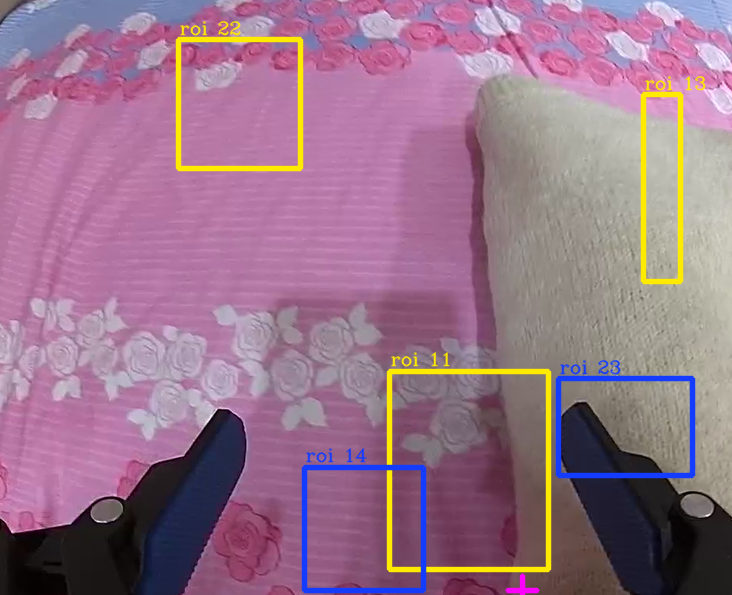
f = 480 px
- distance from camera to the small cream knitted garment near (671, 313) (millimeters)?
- That's 136 millimetres.
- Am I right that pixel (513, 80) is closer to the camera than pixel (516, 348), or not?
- No.
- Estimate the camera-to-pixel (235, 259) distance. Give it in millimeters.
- 250 millimetres, roughly.
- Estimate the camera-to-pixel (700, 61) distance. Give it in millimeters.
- I'd say 280 millimetres.
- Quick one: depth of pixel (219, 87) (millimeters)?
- I'd estimate 306 millimetres.
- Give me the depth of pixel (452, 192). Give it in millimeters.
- The camera is 252 millimetres from pixel (452, 192).
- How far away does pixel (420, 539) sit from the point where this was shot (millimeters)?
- Close to 188 millimetres.
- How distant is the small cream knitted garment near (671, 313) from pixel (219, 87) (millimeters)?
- Around 310 millimetres, point to point.
